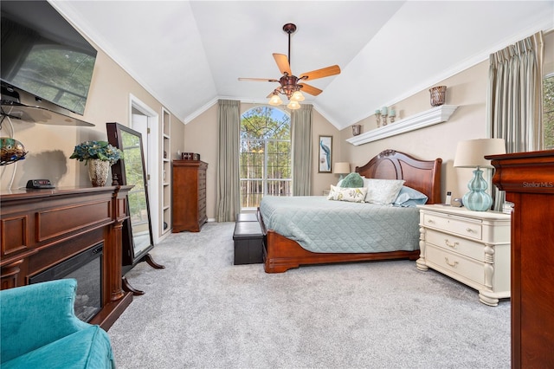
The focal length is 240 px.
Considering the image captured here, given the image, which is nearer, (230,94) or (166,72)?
(166,72)

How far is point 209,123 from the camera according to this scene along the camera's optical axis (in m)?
5.55

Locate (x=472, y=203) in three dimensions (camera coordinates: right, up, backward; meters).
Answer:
(1.90, -0.19, -2.32)

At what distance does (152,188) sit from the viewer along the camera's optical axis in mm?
3811

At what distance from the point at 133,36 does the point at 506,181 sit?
3204 mm

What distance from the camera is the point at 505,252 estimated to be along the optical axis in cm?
204

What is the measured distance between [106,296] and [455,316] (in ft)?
8.78

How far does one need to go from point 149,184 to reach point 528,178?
413 cm

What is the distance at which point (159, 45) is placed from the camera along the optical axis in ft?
9.34

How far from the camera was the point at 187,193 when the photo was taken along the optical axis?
180 inches

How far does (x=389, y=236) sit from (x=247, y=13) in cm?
313

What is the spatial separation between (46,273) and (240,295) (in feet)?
4.39

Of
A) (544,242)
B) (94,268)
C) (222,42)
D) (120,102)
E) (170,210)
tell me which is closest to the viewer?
(544,242)

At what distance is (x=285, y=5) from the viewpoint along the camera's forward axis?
2635mm

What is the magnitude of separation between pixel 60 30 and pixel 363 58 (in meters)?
3.60

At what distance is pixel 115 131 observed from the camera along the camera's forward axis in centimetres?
220

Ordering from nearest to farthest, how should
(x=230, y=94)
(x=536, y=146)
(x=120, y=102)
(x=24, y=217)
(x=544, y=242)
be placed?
1. (x=544, y=242)
2. (x=24, y=217)
3. (x=536, y=146)
4. (x=120, y=102)
5. (x=230, y=94)

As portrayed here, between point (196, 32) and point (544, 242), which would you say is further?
point (196, 32)

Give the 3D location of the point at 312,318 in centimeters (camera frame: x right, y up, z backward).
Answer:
(26, -100, -179)

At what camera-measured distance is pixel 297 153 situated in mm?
5812

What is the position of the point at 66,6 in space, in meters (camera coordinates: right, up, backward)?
(-1.62, 1.37, -1.83)

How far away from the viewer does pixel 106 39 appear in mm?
2301

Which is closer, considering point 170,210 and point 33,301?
point 33,301
